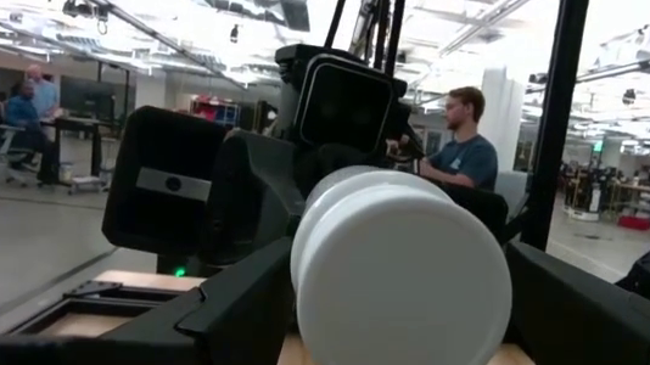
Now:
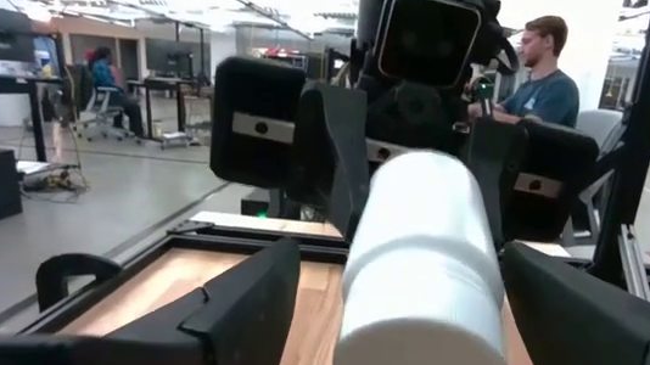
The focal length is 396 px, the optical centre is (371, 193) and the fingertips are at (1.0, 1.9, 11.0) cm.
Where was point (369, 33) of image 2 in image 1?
[290, 112]
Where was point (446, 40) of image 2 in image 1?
[362, 111]
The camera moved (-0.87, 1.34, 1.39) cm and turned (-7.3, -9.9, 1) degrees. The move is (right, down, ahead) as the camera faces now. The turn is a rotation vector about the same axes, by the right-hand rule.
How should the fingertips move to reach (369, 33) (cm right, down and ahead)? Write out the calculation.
Same point in image 1: (290, 112)
Lens distortion: small
With the camera's turn undone = (290, 112) rotated by (7.3, 9.9, -1) degrees = (356, 61)
Parallax in y = 61 - 33 = 28 px
Pixels from centre = 61 - 193 = -132 px
Depth = (focal length * move down - pixels from centre * move ahead) / parallax = (396 * 1.34 - (-132) * 1.39) / 28 = (530.64 - (-183.48)) / 28 = 714.12 / 28 = 25.5 cm
Right of the camera = (x - centre x) * depth / focal length = (369 - 371) * 25.5 / 396 = -0.1 cm
Down from the camera = (y - centre y) * depth / focal length = (33 - 193) * 25.5 / 396 = -10.3 cm
From the fingertips = (right, down, depth) - fingertips = (-0.1, -10.3, 25.5) - (1.0, 1.9, 11.0) = (-1.1, -12.2, 14.5) cm
If I closed now, would that point be between the fingertips? no
